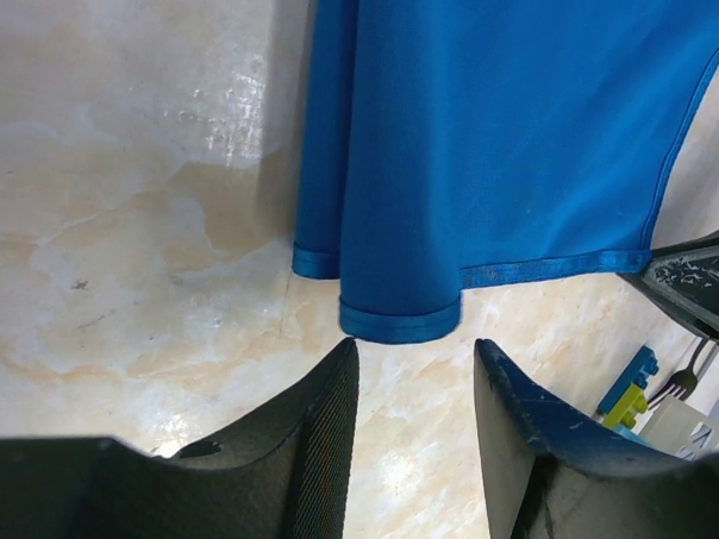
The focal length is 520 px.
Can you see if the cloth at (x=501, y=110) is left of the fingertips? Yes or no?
no
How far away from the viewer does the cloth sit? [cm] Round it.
19 centimetres
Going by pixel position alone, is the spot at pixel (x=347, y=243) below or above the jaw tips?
above
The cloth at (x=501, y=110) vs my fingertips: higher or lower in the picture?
higher
